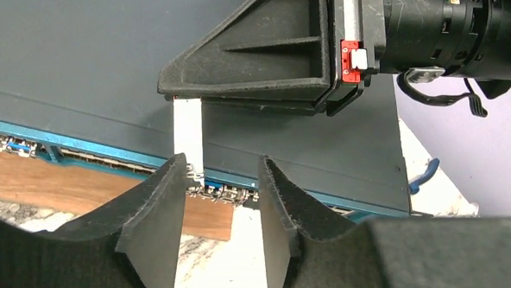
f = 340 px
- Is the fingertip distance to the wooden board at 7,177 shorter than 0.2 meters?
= no
